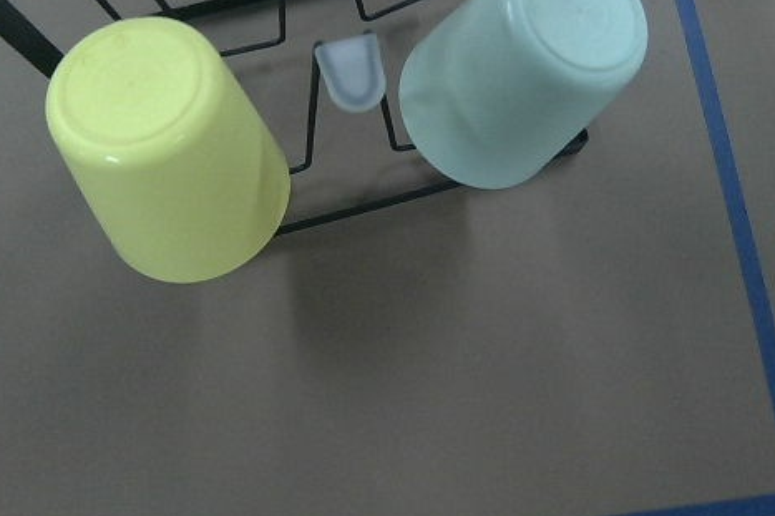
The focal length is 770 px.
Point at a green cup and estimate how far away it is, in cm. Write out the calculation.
Pixel: (526, 67)
Opposite edges: (464, 1), (583, 129)
Apparent size = sqrt((583 - 464)^2 + (129 - 1)^2) = 175 px
Real size ≈ 5.9 cm
Distance from the camera = focal length * real size / apparent size = 770 * 5.9 / 175 = 26.0 cm
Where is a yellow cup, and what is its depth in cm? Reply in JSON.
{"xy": [173, 150], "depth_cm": 23.1}
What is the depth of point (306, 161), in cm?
41.4
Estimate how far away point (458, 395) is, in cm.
38.2
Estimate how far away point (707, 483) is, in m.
0.366
